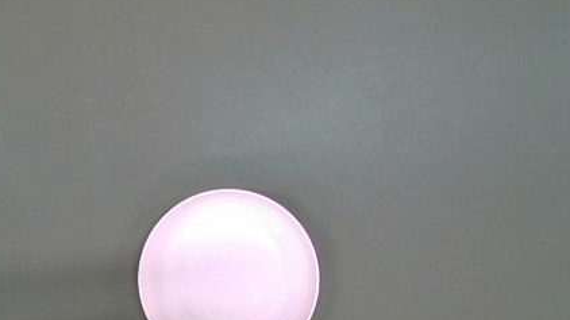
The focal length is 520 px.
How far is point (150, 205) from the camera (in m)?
0.591
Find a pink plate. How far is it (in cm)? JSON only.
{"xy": [228, 278], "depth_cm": 58.3}
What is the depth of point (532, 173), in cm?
58.1
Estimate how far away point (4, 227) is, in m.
0.596
